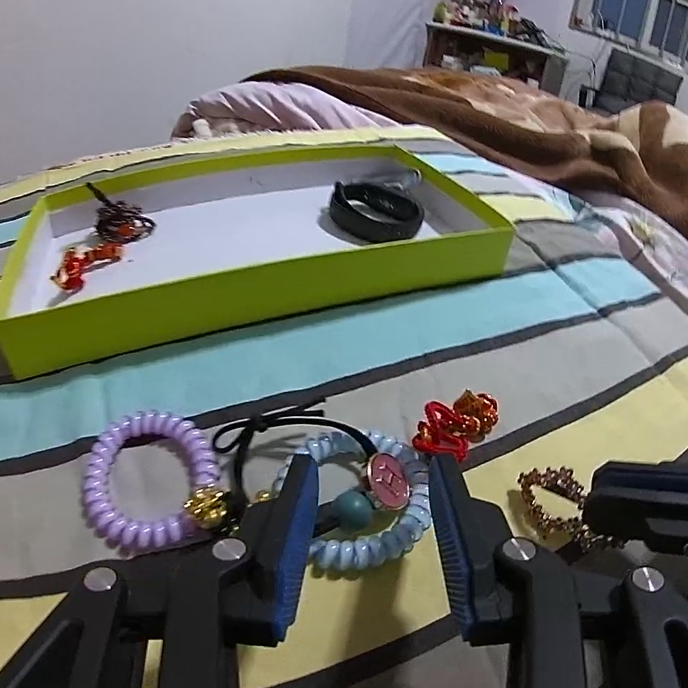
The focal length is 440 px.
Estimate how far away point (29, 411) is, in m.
0.145
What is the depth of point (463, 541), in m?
0.082
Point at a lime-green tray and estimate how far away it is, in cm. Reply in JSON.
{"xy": [43, 327], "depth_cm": 14.6}
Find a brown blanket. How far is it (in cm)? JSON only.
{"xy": [648, 154], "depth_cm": 60.7}
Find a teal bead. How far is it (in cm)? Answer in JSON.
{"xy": [351, 507], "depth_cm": 13.0}
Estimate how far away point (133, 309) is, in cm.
16.4
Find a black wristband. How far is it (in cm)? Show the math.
Location: (403, 224)
Endpoints: (330, 199), (420, 228)
Size in pixels = √((420 − 330)² + (228 − 199)²) = 95 px
Actual size ≈ 6.0 cm
Distance = focal length × actual size / size in pixels = 440 × 6.0 / 95 = 27.8 cm
